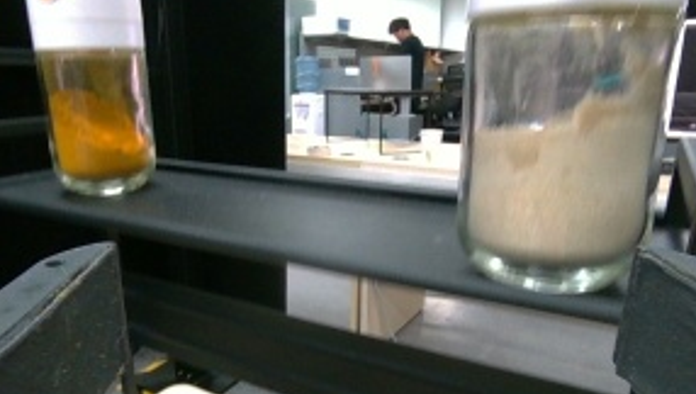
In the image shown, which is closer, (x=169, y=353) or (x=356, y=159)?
(x=169, y=353)

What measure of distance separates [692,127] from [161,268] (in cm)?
151.7

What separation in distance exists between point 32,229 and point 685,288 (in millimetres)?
1237

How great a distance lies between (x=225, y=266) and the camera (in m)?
1.448

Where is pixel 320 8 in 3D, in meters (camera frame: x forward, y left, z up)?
(5.015, 0.269, 1.750)

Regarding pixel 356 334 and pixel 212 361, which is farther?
pixel 212 361

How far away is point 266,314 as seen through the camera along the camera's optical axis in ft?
0.969

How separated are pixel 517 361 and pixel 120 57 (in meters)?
1.929

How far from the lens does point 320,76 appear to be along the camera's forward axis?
16.352ft

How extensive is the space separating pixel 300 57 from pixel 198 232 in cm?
488.7

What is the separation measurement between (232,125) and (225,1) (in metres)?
0.340

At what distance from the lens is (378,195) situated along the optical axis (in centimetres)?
27.1

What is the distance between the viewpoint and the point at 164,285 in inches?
13.16

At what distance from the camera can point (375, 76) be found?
491.4cm

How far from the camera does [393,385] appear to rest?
261 millimetres

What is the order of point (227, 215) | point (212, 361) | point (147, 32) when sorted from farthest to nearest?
point (147, 32)
point (212, 361)
point (227, 215)

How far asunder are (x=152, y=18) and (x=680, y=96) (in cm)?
145.8

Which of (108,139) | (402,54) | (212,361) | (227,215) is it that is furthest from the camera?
(402,54)

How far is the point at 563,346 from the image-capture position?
6.724ft

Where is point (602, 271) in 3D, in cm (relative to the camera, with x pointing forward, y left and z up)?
(15.2, -7.2, -2.1)

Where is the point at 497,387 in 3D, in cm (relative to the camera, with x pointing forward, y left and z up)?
(23.6, -6.7, -8.6)

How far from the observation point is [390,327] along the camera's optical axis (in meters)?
2.068
